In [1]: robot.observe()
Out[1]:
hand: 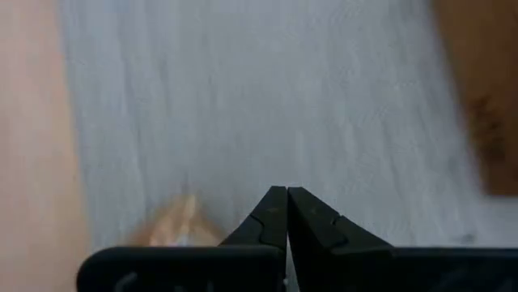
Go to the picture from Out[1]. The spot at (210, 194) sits 0.118 m from the camera.
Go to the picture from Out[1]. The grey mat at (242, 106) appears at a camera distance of 0.125 m.
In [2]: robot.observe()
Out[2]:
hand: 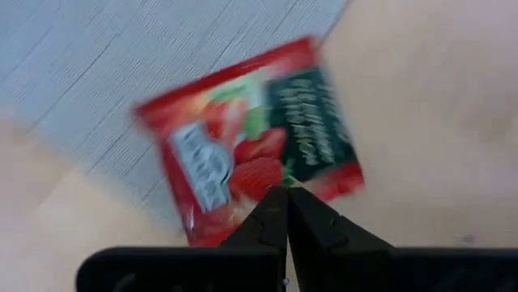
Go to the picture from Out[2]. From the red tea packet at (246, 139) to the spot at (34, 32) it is 0.096 m.
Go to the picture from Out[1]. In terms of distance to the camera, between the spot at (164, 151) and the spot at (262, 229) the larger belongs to the spot at (164, 151).
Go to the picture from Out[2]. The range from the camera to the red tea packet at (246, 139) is 0.104 m.
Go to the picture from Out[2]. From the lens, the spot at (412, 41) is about 0.108 m away.
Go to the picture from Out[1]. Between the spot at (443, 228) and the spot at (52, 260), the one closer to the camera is the spot at (52, 260).
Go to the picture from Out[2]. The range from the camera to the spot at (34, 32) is 0.105 m.
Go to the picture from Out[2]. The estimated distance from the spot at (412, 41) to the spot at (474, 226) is 0.080 m.
